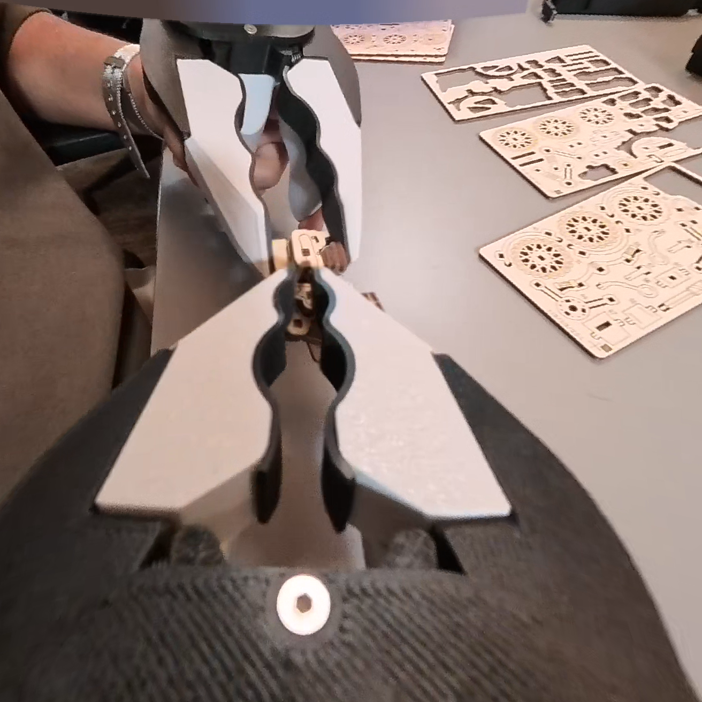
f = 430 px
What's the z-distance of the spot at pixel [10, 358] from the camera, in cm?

18.5 cm

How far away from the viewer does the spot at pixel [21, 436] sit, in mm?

175 mm

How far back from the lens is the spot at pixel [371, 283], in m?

0.262 m

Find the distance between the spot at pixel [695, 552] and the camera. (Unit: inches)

7.4 in

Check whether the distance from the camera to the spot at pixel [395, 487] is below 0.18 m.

yep

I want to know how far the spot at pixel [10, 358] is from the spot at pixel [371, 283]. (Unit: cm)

19.2 cm

